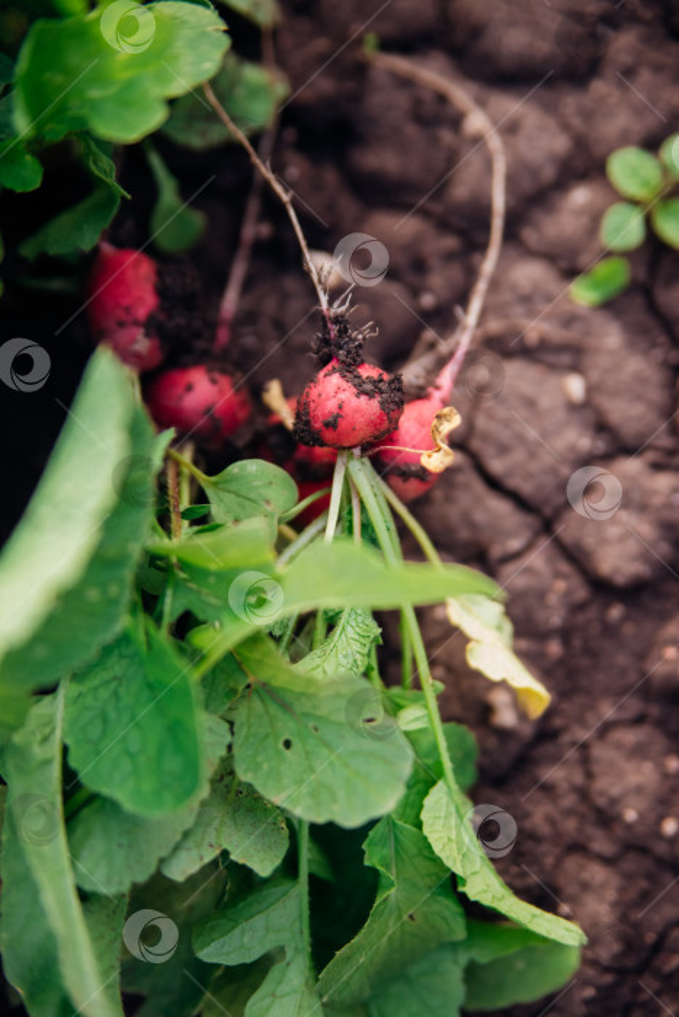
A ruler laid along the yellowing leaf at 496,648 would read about 3.7 cm.
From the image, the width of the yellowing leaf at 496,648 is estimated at 1.4 cm.
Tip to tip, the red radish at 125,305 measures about 3.6 cm.
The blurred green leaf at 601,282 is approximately 1.1 cm in width.
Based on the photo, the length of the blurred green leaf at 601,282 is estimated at 2.1 cm.
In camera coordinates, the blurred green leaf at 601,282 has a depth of 34.4 cm.
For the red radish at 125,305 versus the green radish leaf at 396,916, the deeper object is the red radish.
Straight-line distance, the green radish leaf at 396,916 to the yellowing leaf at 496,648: 7.2 cm.
